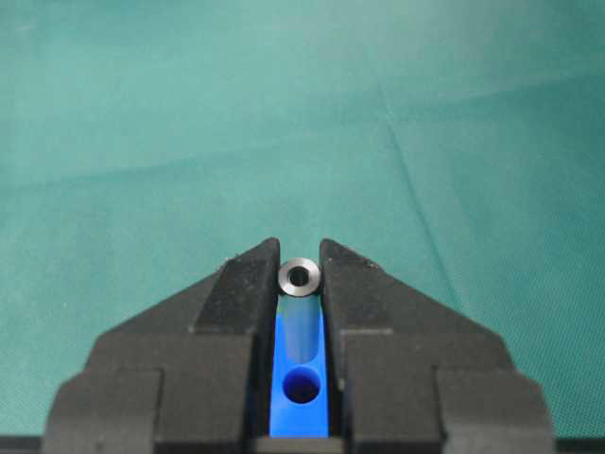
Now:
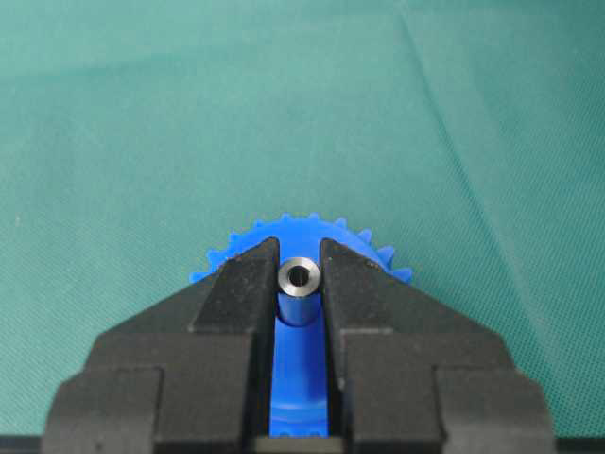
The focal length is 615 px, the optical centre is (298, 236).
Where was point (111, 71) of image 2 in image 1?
[143, 174]
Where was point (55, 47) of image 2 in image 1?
[95, 153]
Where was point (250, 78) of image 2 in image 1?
[262, 181]
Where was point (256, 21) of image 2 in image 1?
[267, 130]
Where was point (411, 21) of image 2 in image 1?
[399, 130]
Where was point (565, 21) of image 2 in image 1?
[530, 130]
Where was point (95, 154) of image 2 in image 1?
[130, 248]
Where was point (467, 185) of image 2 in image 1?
[445, 276]
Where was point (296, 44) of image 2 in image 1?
[300, 151]
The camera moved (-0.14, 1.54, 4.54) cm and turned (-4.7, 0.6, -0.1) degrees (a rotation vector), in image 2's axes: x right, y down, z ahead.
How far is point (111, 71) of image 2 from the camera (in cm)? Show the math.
In image 1: (143, 174)
Lens distortion: small
Without the rotation = (143, 174) rotated by (4.7, -0.6, 0.1) degrees = (134, 122)
Disparity in y = 122 − 71 = 51 px
Pixels from centre = 122 − 236 = -114 px
Depth = (focal length × move down − pixels from centre × move ahead) / disparity = (615 × 1.54 − (-114) × 4.54) / 51 = (947.1 − (-517.56)) / 51 = 1464.66 / 51 = 28.7 cm
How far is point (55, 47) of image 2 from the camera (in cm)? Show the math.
In image 1: (95, 153)
Lens distortion: small
Without the rotation = (95, 153) rotated by (4.7, -0.6, 0.1) degrees = (85, 100)
Disparity in y = 100 − 47 = 53 px
Pixels from centre = 100 − 236 = -136 px
Depth = (focal length × move down − pixels from centre × move ahead) / disparity = (615 × 1.54 − (-136) × 4.54) / 53 = (947.1 − (-617.44)) / 53 = 1564.54 / 53 = 29.5 cm
